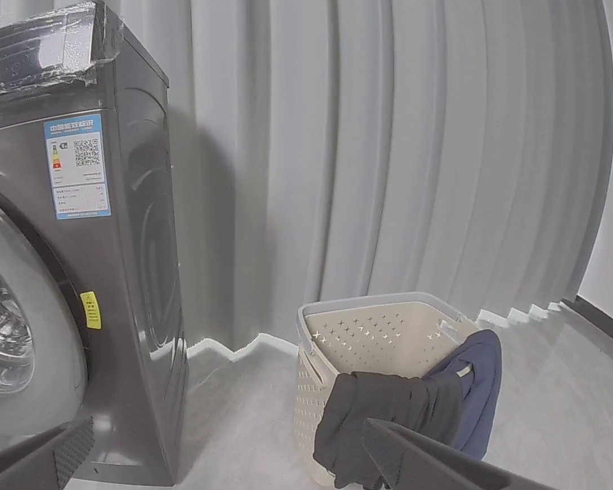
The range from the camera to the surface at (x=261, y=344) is 40.2 in.
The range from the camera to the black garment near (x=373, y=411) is 16.0 in.
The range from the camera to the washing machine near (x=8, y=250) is 8.2 in.
